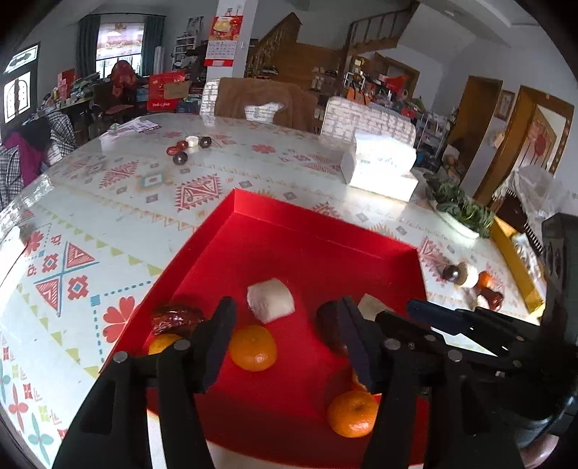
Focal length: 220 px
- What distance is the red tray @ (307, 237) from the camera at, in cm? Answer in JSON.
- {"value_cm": 26.0}
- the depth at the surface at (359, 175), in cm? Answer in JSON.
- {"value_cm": 36.5}
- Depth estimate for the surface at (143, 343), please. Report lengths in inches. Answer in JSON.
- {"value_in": 5.3}
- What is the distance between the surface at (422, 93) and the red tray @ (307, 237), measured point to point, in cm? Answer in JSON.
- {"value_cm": 503.8}
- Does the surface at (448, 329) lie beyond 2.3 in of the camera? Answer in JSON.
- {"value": true}
